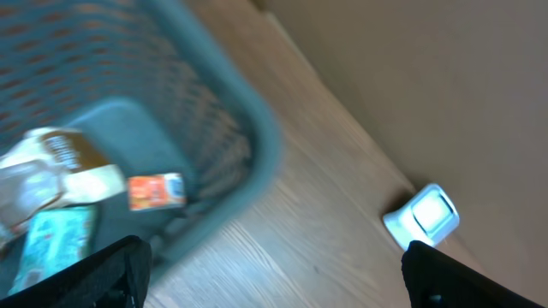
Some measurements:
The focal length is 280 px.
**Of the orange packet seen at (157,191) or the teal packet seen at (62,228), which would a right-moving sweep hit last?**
the orange packet

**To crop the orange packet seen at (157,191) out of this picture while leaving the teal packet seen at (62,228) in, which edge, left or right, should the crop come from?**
right

